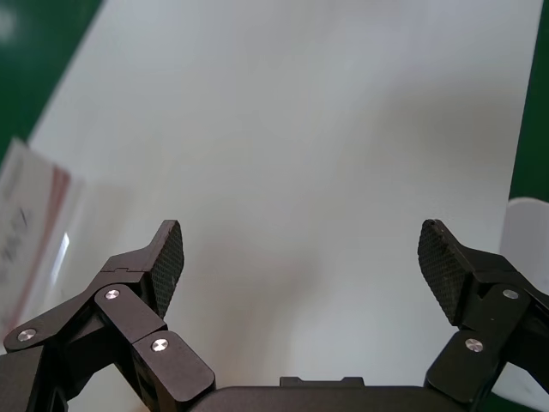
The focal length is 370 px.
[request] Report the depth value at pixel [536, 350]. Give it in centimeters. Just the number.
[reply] 10.1
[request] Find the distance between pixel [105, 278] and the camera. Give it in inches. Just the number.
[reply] 4.5
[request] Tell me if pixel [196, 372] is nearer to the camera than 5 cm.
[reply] nope
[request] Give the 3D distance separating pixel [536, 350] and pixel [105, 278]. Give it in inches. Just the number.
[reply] 4.9
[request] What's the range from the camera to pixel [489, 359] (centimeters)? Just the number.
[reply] 8.2
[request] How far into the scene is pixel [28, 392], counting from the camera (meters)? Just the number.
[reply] 0.076
